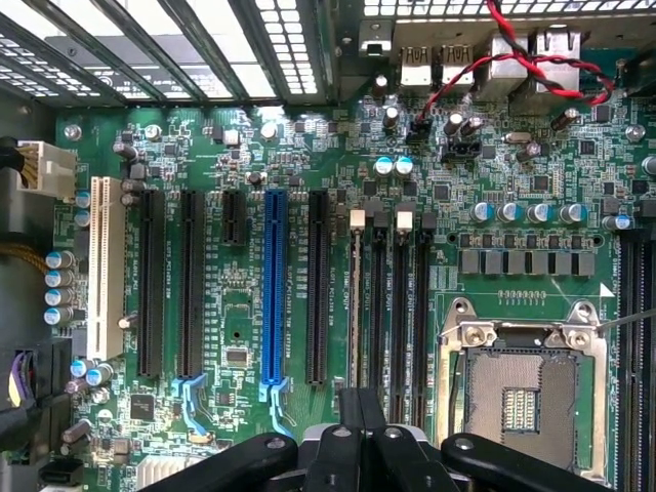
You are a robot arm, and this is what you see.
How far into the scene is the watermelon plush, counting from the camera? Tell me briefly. This photo doesn't show any watermelon plush.
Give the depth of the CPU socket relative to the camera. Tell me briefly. The camera is separated from the CPU socket by 7.3 in.
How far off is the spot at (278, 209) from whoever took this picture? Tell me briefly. The spot at (278, 209) is at a depth of 7.3 in.
